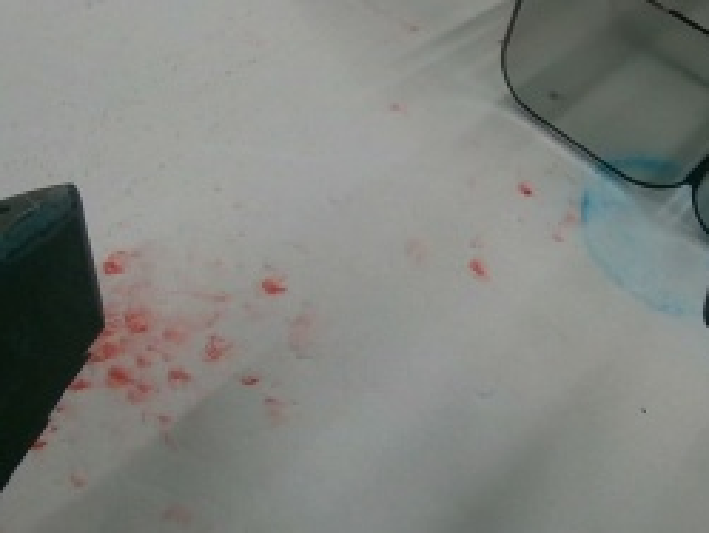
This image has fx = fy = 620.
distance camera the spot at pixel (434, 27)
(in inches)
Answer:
7.5
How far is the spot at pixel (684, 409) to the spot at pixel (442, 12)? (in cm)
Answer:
13.6
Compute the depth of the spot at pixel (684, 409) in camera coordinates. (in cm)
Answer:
12.6
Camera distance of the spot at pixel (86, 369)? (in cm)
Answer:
11.6
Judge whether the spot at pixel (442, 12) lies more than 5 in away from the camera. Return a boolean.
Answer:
true
